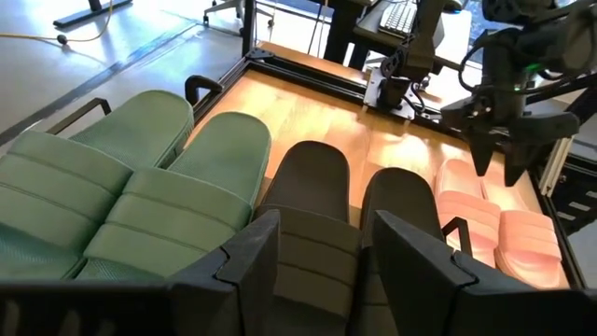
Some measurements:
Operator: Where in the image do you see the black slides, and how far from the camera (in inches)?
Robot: (317, 232), 9 inches
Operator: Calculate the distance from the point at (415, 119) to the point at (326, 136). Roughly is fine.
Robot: 10 inches
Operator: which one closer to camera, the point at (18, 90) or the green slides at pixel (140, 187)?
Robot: the green slides at pixel (140, 187)
